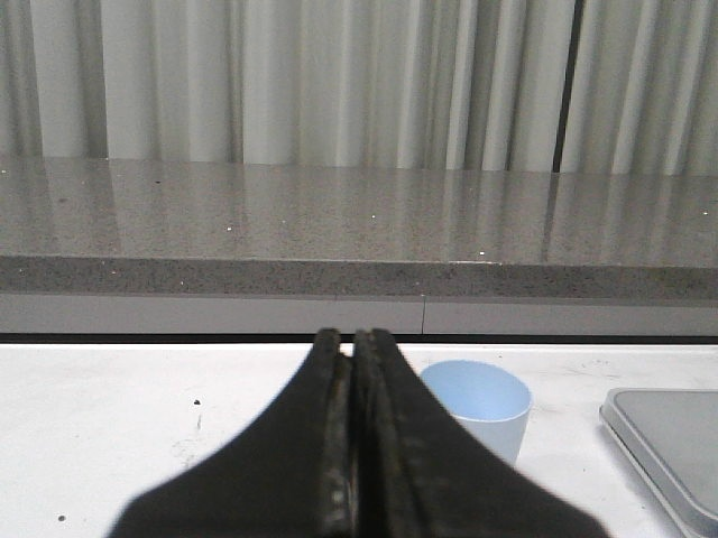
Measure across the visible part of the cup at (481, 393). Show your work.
Real span ≈ 7.6 cm
Endpoints: (445, 361), (524, 432)
Apparent span = √((524 - 445)² + (432 - 361)²) = 106 px
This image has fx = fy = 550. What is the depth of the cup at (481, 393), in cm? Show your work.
Depth = focal length · real span / apparent span = 550 · 7.6 / 106 = 39.4 cm
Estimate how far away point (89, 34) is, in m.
1.070
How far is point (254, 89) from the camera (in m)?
1.101
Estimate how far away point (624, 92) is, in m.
1.174
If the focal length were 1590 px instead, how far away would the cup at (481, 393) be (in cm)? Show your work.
Depth = focal length · real span / apparent span = 1590 · 7.6 / 106 = 114.0 cm
